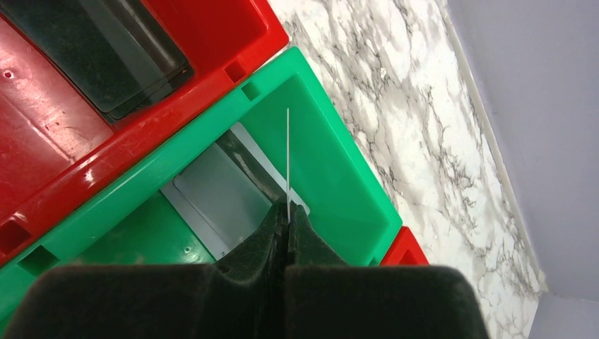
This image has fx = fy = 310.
depth from camera for point (510, 199)
1) 749 millimetres
2) 471 millimetres
2
Measured from the camera, is point (192, 176) farther than point (97, 95)?
1) No
2) Yes
2
Distance, point (97, 95) to point (192, 176)?
1) 97 millimetres
2) 63 millimetres
3) 149 millimetres
2
Of point (256, 84) and point (66, 123), which sits deeper in the scene?
1) point (66, 123)
2) point (256, 84)
1
Depth estimate for point (176, 50), please.
1) 178 millimetres
2) 343 millimetres
1
How much distance separates the camera from point (46, 168)?
1) 145 millimetres
2) 69 millimetres
1
Point (46, 168) is how far from point (66, 123)? (Unit: millimetres) A rough figure will do.
24 millimetres
